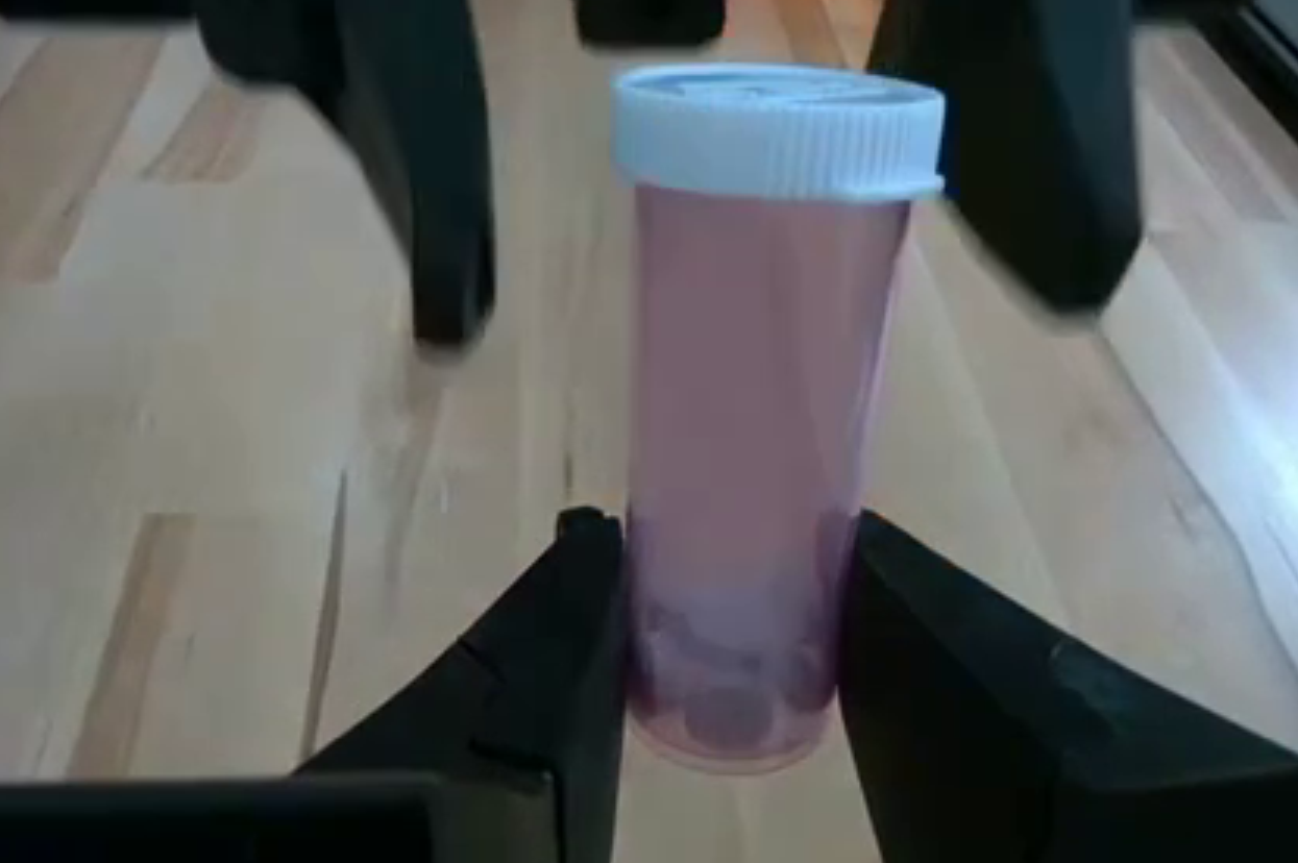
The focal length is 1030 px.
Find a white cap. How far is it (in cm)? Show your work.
Position in the image: (780, 132)
Edges: (616, 125), (941, 140)
Size in pixels = √((941 - 616)² + (140 - 125)²) = 325 px
True size ≈ 2.4 cm
Depth = focal length × true size / size in pixels = 1030 × 2.4 / 325 = 7.6 cm
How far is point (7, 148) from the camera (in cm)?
32.1
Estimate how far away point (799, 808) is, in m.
0.208
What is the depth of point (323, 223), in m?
0.314
